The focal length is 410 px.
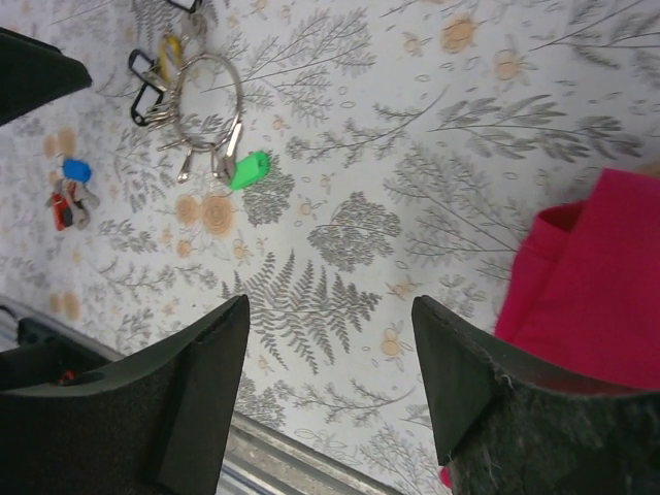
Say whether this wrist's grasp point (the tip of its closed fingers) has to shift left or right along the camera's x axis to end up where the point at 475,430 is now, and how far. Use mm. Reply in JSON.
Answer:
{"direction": "right", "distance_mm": 31}

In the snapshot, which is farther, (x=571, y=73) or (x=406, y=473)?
(x=406, y=473)

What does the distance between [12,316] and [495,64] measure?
0.694m

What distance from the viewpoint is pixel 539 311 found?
0.223 m

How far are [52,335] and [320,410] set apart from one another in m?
0.406

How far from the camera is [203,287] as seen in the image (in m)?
0.383

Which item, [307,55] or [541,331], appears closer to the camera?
[541,331]

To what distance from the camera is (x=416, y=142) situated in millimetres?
267

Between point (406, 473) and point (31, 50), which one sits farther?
point (406, 473)

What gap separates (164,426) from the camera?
0.076 m

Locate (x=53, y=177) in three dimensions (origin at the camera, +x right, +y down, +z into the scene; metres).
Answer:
(-0.354, -0.094, 0.504)

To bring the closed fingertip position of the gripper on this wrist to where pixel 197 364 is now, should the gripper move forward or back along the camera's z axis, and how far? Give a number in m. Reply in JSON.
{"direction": "back", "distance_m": 0.057}

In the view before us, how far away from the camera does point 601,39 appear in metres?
0.211

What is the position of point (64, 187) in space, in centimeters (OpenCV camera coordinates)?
(-32.8, -7.9, 48.6)

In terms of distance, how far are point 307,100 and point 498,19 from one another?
5.44 inches

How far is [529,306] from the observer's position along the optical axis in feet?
0.747

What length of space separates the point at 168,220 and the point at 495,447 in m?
0.385

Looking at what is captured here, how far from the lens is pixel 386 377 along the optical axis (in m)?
0.294

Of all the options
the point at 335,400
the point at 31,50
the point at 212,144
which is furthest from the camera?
the point at 212,144

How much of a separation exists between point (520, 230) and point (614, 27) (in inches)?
4.50

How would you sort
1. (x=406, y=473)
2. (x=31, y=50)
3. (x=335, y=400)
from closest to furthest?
(x=31, y=50), (x=406, y=473), (x=335, y=400)

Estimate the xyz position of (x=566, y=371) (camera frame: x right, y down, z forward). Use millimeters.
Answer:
(46, 23, 78)

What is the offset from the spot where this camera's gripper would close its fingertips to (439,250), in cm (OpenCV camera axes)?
(7.0, -2.0, 11.6)

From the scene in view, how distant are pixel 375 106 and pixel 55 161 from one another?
17.13 inches

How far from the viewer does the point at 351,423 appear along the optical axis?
314 millimetres

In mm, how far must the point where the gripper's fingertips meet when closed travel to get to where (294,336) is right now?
194

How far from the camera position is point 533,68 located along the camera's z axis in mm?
228
